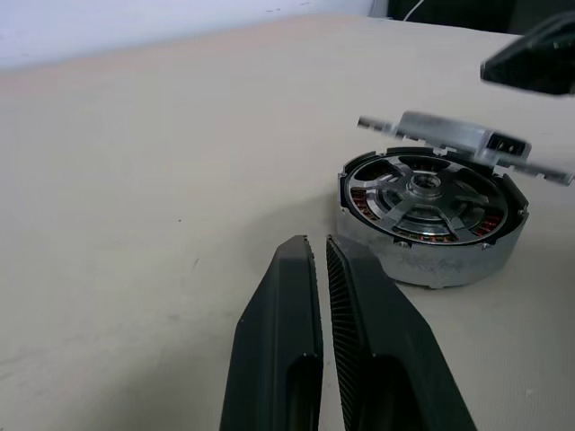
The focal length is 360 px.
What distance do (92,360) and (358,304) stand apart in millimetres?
126

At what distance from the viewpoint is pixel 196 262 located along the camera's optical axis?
189 millimetres

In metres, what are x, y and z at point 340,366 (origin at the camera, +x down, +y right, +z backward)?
(0.031, 0.011, -0.074)

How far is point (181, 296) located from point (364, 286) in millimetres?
122

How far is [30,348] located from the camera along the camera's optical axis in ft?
0.49

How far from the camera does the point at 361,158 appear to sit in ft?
0.71

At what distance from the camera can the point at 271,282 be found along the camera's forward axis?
7.4 cm

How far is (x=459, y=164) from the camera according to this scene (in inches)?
8.14

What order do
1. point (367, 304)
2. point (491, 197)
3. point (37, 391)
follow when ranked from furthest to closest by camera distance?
point (491, 197)
point (37, 391)
point (367, 304)

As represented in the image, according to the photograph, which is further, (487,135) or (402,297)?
(487,135)

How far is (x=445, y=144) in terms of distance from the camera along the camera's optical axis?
0.551 ft

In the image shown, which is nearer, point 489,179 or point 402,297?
point 402,297

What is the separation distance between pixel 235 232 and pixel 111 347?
0.286ft

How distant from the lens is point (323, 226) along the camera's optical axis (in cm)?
21.6

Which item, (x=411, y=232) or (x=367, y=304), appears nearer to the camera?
(x=367, y=304)

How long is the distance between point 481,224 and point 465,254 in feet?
0.06

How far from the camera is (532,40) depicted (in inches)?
6.15

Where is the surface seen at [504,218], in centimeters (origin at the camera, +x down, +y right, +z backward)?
(0.2, 10.5, -17.0)

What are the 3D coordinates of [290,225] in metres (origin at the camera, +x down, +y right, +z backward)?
(0.006, 0.003, -0.215)

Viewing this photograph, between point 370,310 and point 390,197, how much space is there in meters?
0.13

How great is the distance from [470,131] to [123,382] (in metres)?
0.18

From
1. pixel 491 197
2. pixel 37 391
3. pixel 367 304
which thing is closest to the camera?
pixel 367 304

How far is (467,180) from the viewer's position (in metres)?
0.20
